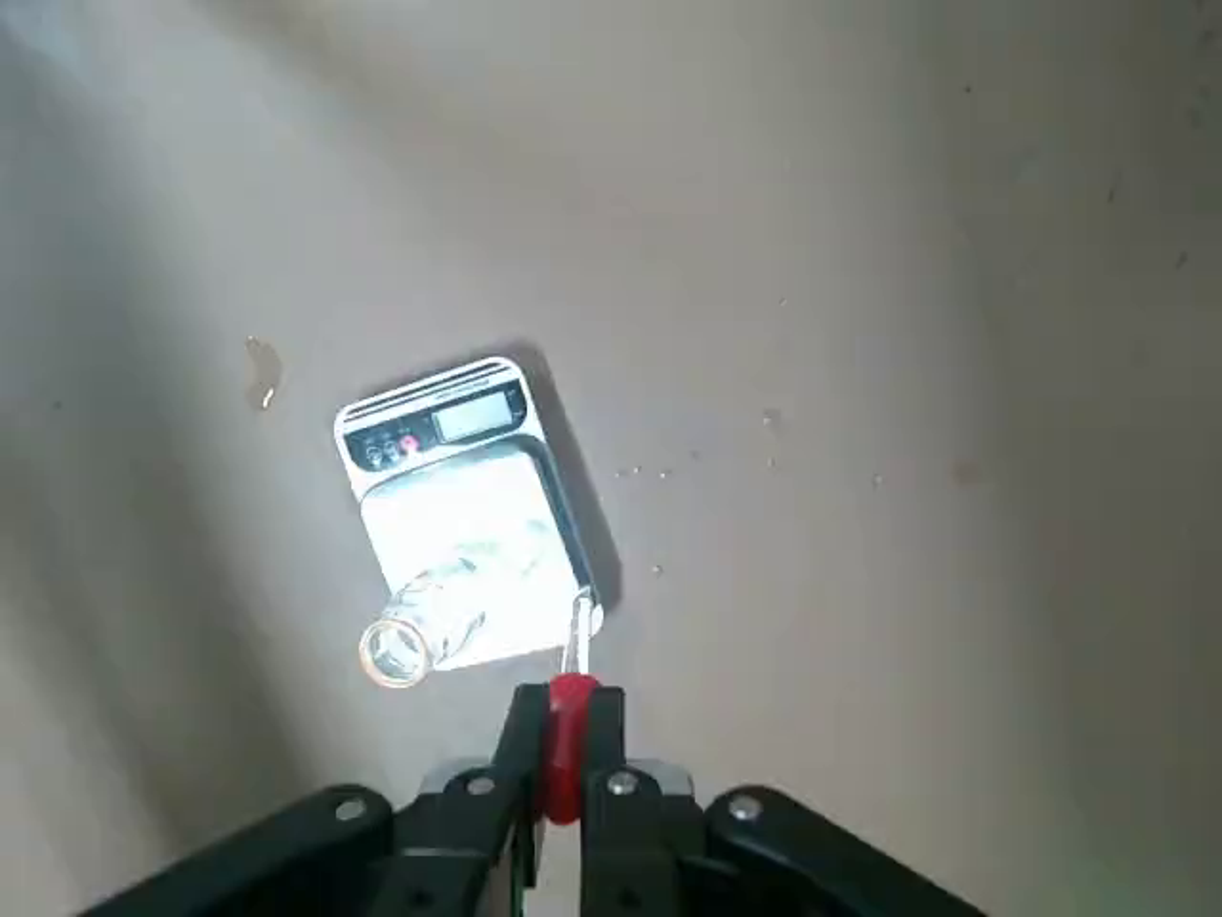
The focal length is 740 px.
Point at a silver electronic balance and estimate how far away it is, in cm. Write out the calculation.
Pixel: (447, 457)
Edge pixels: (415, 383), (487, 660)
Span in pixels = √((487 - 415)² + (660 - 383)²) = 286 px
Real span ≈ 19.9 cm
Depth = focal length · real span / span in pixels = 740 · 19.9 / 286 = 51.5 cm
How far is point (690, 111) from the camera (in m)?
0.45
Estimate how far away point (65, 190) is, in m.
0.54
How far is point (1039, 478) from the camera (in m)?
0.46
